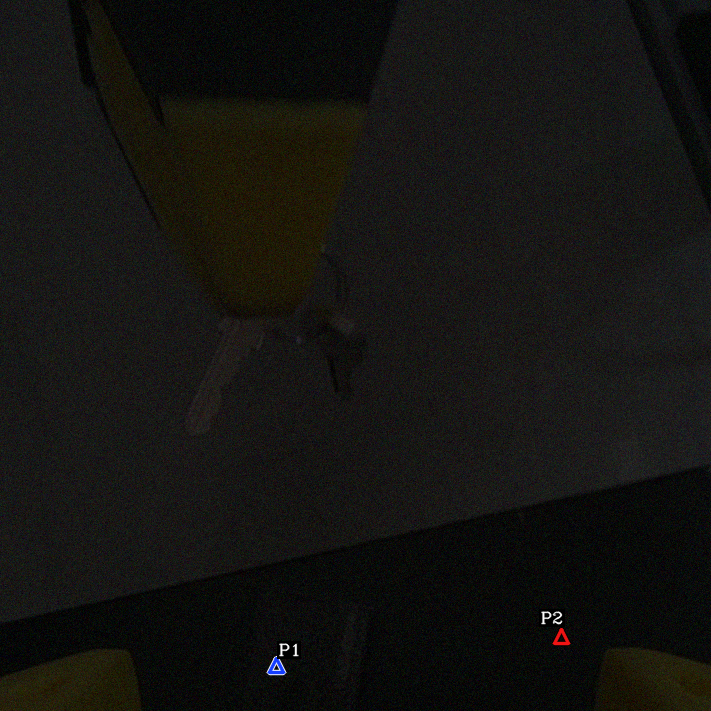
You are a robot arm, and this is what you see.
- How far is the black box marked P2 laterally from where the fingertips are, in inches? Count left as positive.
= -1.6
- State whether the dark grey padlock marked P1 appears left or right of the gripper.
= left
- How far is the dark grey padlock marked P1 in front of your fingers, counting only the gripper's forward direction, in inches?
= 1.5
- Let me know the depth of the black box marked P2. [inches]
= 6.0
